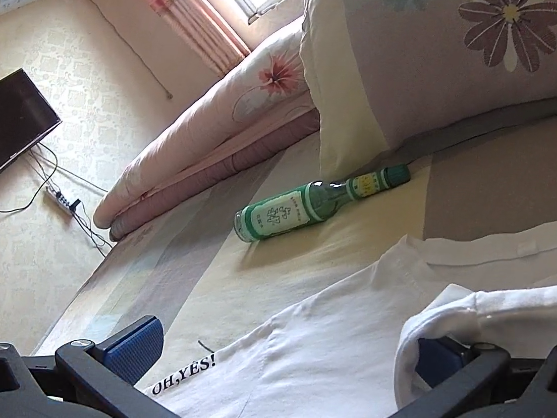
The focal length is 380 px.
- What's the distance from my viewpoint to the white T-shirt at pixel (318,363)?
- 271 millimeters
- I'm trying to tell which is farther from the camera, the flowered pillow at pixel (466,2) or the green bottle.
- The green bottle
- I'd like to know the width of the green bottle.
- 46 millimeters
